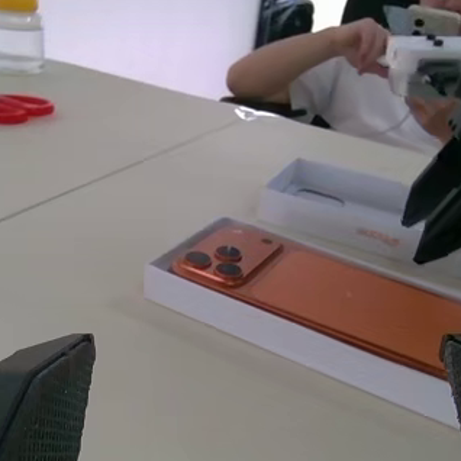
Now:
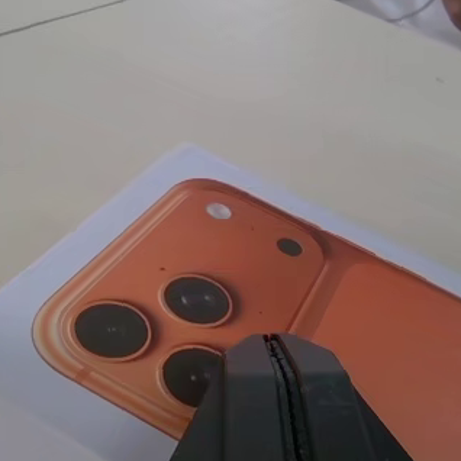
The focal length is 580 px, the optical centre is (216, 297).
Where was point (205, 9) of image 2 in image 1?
[240, 148]
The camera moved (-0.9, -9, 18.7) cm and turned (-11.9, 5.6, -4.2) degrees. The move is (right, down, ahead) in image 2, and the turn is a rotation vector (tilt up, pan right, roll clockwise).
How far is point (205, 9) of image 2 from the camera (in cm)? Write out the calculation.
Same point in image 1: (240, 148)
Lens distortion: small
Corrected for the turn = (240, 148) rotated by (11.9, -5.6, 4.2) degrees = (199, 11)
Parallax in x = 199 - 205 = -6 px, too small to triangulate
Estimated depth ≈ 35.6 cm
